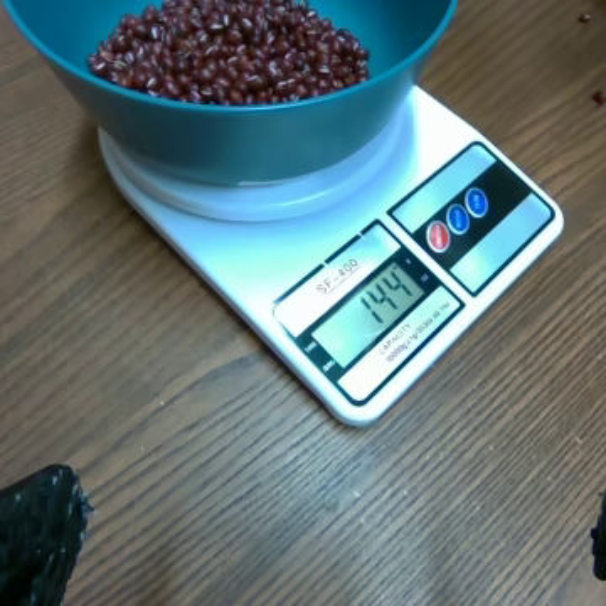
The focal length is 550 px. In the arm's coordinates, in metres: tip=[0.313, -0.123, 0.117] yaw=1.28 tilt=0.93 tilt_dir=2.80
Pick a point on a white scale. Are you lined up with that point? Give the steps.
White scale: pixel (362, 255)
Going straight down, the gripper lands at: (326, 544)
Gap right in the image ~ 0.012 m
Gap up in the image ~ 0.116 m
Image right, in the arm's axes = (cos(yaw), sin(yaw)) = (cos(1.28), sin(1.28)) = (0.287, 0.958)
Image up, in the arm's axes = (-sin(yaw), cos(yaw)) = (-0.958, 0.287)
Move = gap right * image right + gap up * image up = 0.012 * (0.287, 0.958) + 0.116 * (-0.958, 0.287) = (-0.108, 0.045) m
Goal = tip + move = (0.313, -0.123) + (-0.108, 0.045) = (0.205, -0.078) m
Length of the move = sqrt((-0.108)**2 + 0.045**2) = 0.117 m
Lined up (within 0.02 m)? 0.117 >= 0.02, so no
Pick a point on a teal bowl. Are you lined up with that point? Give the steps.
Teal bowl: pixel (258, 143)
Going straight down, the gripper lands at: (326, 544)
Gap right in the image ~ -0.028 m
Gap up in the image ~ 0.119 m
Image right, in the arm's axes = (cos(yaw), sin(yaw)) = (cos(1.28), sin(1.28)) = (0.287, 0.958)
Image up, in the arm's axes = (-sin(yaw), cos(yaw)) = (-0.958, 0.287)
Move = gap right * image right + gap up * image up = -0.028 * (0.287, 0.958) + 0.119 * (-0.958, 0.287) = (-0.122, 0.007) m
Goal = tip + move = (0.313, -0.123) + (-0.122, 0.007) = (0.191, -0.116) m
Length of the move = sqrt((-0.122)**2 + 0.007**2) = 0.122 m
Lined up (within 0.02 m)? 0.122 >= 0.02, so no
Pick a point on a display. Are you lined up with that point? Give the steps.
Display: pixel (386, 297)
Going straight down, the gripper lands at: (326, 544)
Gap right in the image ~ 0.023 m
Gap up in the image ~ 0.098 m
Image right, in the arm's axes = (cos(yaw), sin(yaw)) = (cos(1.28), sin(1.28)) = (0.287, 0.958)
Image up, in the arm's axes = (-sin(yaw), cos(yaw)) = (-0.958, 0.287)
Move = gap right * image right + gap up * image up = 0.023 * (0.287, 0.958) + 0.098 * (-0.958, 0.287) = (-0.087, 0.050) m
Goal = tip + move = (0.313, -0.123) + (-0.087, 0.050) = (0.226, -0.073) m
Length of the move = sqrt((-0.087)**2 + 0.050**2) = 0.100 m
Lined up (within 0.02 m)? 0.100 >= 0.02, so no
